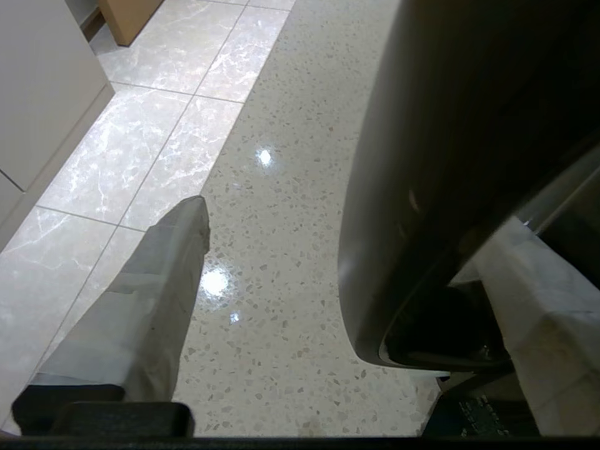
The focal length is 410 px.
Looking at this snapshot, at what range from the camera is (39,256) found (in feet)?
3.981

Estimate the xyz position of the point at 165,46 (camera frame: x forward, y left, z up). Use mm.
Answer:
(1739, 574, 765)

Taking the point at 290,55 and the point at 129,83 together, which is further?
the point at 129,83

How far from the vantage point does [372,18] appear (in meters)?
0.354

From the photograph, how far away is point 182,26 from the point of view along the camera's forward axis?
180.9 cm

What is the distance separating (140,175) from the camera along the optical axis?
1.363 meters

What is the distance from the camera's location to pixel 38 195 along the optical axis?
4.357 feet

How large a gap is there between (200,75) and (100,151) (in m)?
0.496

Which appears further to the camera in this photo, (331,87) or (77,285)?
(77,285)

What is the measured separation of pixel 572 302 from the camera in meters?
0.093

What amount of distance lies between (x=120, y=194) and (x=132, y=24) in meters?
0.864

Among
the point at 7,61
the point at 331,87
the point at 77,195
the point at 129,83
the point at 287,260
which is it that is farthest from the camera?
the point at 129,83

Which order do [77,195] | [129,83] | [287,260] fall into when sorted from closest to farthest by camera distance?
1. [287,260]
2. [77,195]
3. [129,83]

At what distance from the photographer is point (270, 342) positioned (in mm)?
217

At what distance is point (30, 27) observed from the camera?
3.834 ft

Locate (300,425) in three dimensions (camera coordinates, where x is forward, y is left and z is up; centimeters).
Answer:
(19.6, -0.1, -9.8)

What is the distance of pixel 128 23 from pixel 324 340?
1.894m

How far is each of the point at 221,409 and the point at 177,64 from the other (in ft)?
5.618

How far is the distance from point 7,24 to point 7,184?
44.4 cm

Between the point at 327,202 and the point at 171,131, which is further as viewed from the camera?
the point at 171,131

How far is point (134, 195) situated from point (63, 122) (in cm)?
36.2

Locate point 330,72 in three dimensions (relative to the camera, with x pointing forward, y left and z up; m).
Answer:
(0.324, -0.025, 0.122)

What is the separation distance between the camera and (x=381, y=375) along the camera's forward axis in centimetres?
20.6
